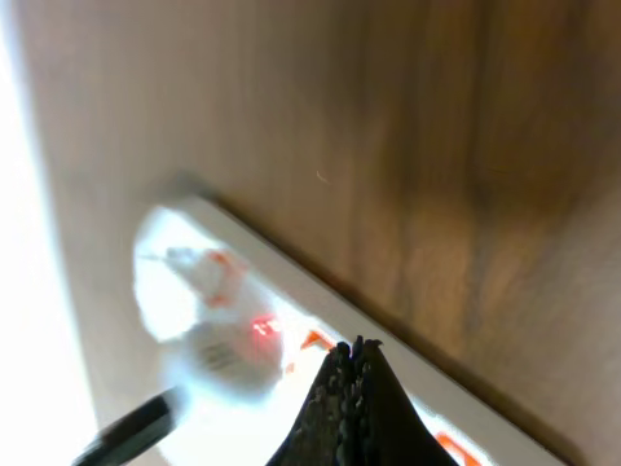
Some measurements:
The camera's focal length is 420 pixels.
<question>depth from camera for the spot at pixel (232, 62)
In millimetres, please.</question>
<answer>Somewhere near 163 millimetres.</answer>
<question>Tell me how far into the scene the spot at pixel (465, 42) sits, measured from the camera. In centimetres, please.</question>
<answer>Roughly 10.4 centimetres.</answer>
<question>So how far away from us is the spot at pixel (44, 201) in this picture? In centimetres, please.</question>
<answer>Looks like 37.0 centimetres.</answer>
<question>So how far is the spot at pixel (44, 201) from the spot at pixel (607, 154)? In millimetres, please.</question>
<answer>Looks like 404 millimetres.</answer>
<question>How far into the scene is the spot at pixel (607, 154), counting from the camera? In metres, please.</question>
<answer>Estimated at 0.091 metres.</answer>
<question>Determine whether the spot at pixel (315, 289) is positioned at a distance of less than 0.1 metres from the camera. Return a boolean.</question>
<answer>false</answer>
